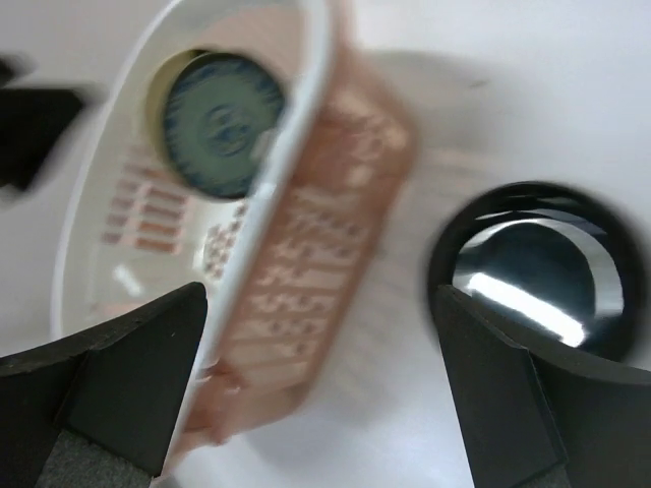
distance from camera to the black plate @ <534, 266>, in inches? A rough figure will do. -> 11 in
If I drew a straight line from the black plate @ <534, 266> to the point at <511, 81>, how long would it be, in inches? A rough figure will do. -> 6 in
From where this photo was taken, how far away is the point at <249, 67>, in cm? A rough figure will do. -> 40 cm
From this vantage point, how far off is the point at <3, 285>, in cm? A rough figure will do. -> 67 cm
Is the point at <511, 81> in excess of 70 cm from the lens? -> no
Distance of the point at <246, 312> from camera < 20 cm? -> no
